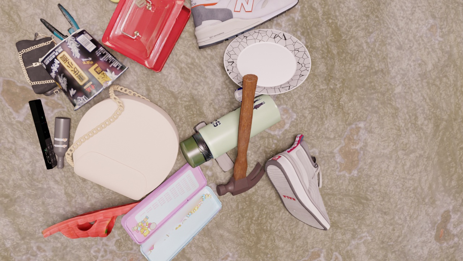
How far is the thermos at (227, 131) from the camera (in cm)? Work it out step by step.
Edge pixels: (184, 157), (276, 105)
True size across the view ≈ 23.9 cm
Apparent size = √((276 − 184)² + (157 − 105)²) = 106 px
Focal length ≈ 330 px
Depth = focal length × true size / apparent size = 330 × 23.9 / 106 = 74.4 cm
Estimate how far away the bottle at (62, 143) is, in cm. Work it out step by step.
Edge pixels: (62, 116), (59, 168)
True size across the view ≈ 11.3 cm
Apparent size = √((62 − 59)² + (168 − 116)²) = 52 px
Depth = focal length × true size / apparent size = 330 × 11.3 / 52 = 71.7 cm
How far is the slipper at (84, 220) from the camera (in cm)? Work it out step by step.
Edge pixels: (42, 234), (139, 202)
True size across the view ≈ 22.6 cm
Apparent size = √((139 − 42)² + (234 − 202)²) = 102 px
Depth = focal length × true size / apparent size = 330 × 22.6 / 102 = 73.1 cm
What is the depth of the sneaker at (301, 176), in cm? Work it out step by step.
Edge pixels: (284, 150), (326, 230)
True size across the view ≈ 22.2 cm
Apparent size = √((326 − 284)² + (230 − 150)²) = 90 px
Depth = focal length × true size / apparent size = 330 × 22.2 / 90 = 81.4 cm
